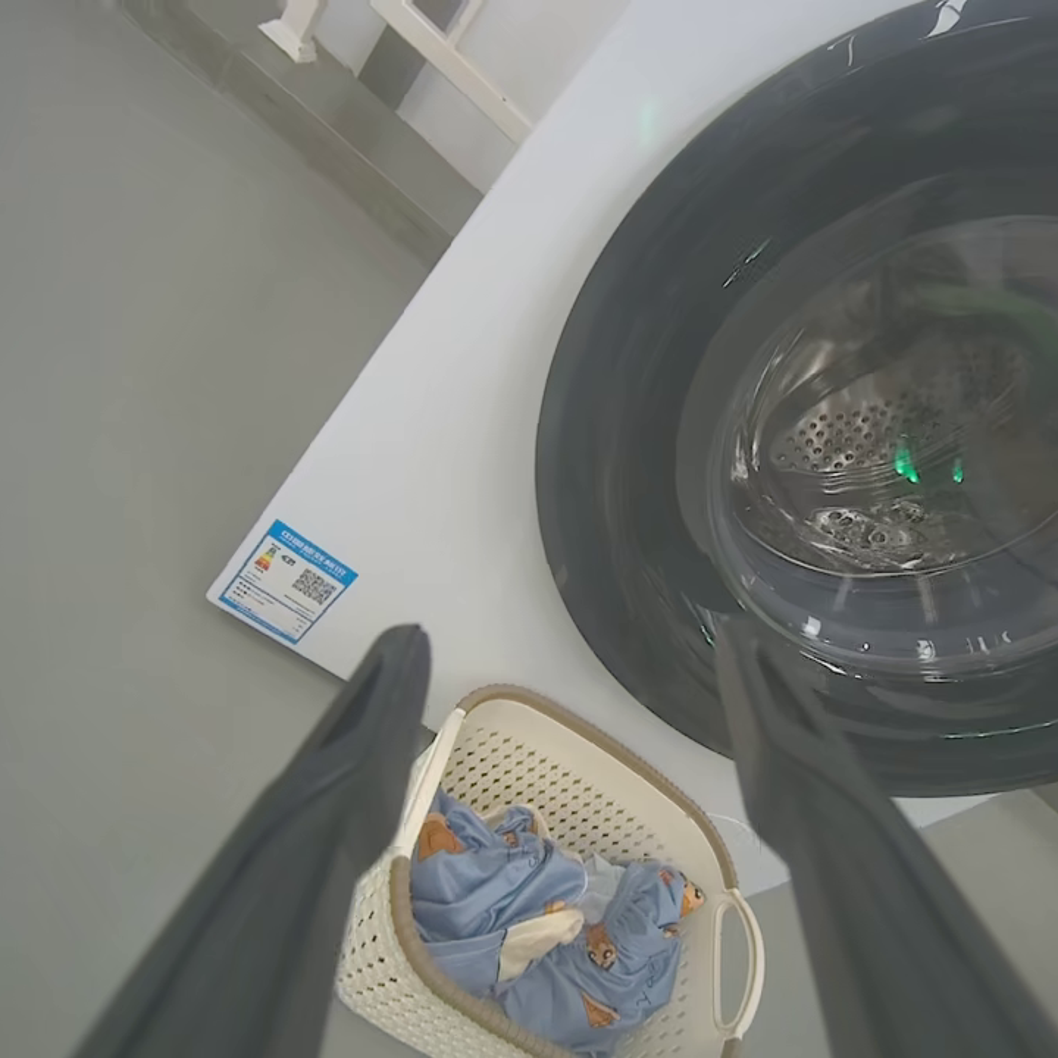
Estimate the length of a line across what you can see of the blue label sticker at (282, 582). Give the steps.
True size ≈ 6.3 cm
Opposite edges: (248, 559), (324, 611)
Size in pixels = √((324 − 248)² + (611 − 559)²) = 92 px
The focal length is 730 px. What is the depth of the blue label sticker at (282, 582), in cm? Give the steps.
Depth = focal length × true size / size in pixels = 730 × 6.3 / 92 = 50.0 cm
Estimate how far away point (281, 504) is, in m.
0.470
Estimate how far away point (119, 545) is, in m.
0.535
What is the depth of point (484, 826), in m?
0.515
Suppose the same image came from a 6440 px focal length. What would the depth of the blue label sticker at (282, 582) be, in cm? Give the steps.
Depth = focal length × true size / size in pixels = 6440 × 6.3 / 92 = 441.0 cm
